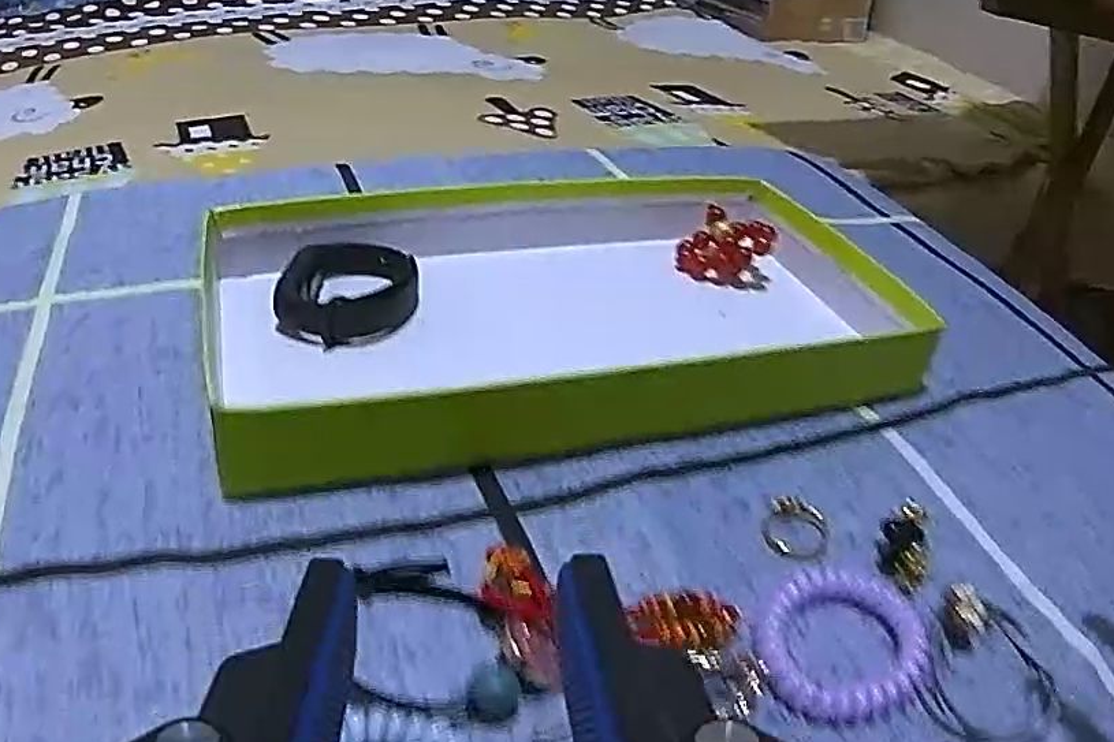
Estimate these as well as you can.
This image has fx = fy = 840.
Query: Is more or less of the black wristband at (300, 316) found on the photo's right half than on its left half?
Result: less
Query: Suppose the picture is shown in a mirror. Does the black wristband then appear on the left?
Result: no
